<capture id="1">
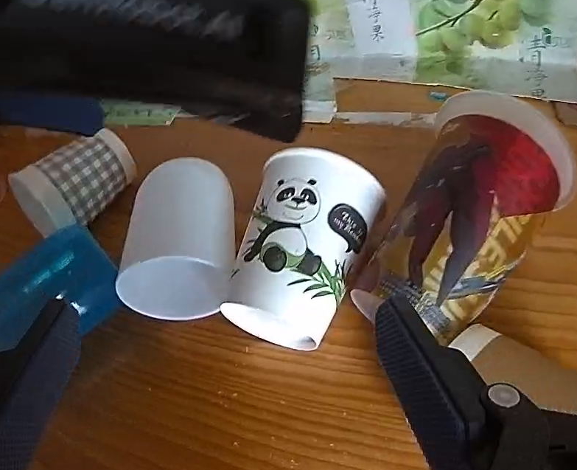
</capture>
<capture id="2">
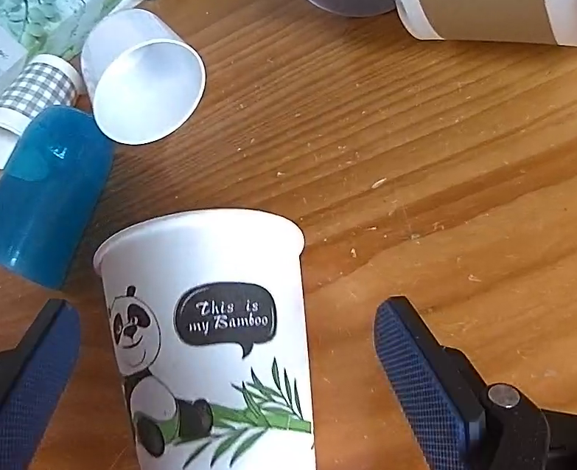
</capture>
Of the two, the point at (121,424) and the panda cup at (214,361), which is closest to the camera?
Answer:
the panda cup at (214,361)
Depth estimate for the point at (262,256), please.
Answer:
approximately 13.0 cm
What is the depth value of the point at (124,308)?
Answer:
approximately 12.7 cm
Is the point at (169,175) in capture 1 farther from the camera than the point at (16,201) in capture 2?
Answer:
yep
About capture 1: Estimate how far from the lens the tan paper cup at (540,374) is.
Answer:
approximately 14.4 cm
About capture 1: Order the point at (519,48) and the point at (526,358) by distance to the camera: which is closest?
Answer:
the point at (526,358)
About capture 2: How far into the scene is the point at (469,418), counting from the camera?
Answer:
approximately 7.8 cm
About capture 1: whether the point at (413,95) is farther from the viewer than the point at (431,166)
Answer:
yep
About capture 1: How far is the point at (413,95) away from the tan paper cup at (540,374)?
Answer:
approximately 26.8 cm
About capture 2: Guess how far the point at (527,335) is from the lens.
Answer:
approximately 13.0 cm
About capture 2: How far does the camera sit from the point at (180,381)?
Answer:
approximately 11.7 cm
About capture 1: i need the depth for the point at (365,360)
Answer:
approximately 22.7 cm
